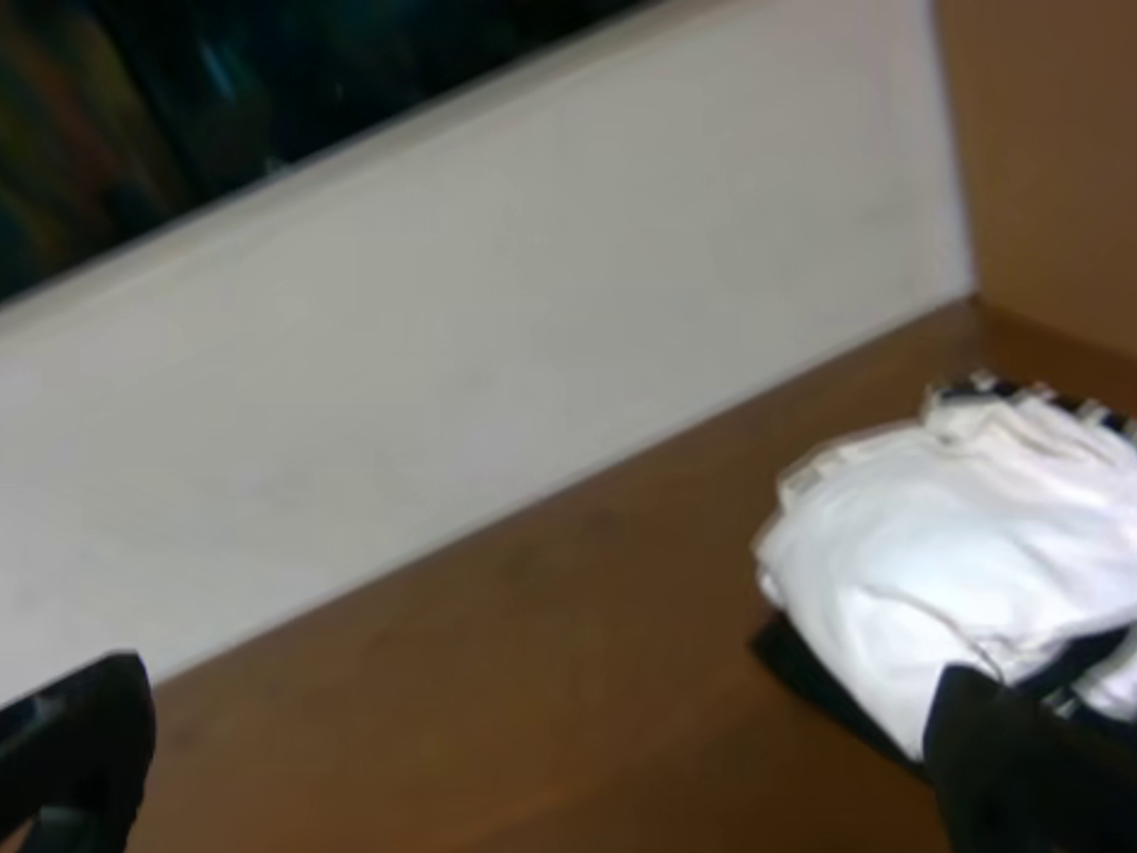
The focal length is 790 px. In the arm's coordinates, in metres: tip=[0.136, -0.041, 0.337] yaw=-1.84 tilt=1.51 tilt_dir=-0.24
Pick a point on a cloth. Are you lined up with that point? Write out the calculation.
Cloth: pixel (980, 535)
Spot straight below the gripper: below the picture
Offset right in the picture ≈ 0.130 m
Offset up in the picture ≈ 0.247 m
Picture right, in the arm's axes = (cos(yaw), sin(yaw)) = (cos(-1.84), sin(-1.84)) = (-0.266, -0.964)
Picture up, in the arm's axes = (-sin(yaw), cos(yaw)) = (0.964, -0.266)
Move = offset right × picture right + offset up × picture up = 0.130 × (-0.266, -0.964) + 0.247 × (0.964, -0.266) = (0.204, -0.191) m
Goal = tip + move = (0.136, -0.041) + (0.204, -0.191) = (0.340, -0.232) m
Length of the move = √(0.204² + (-0.191)²) = 0.279 m
Lined up (within 0.02 m)? 0.279 ≥ 0.02, so no
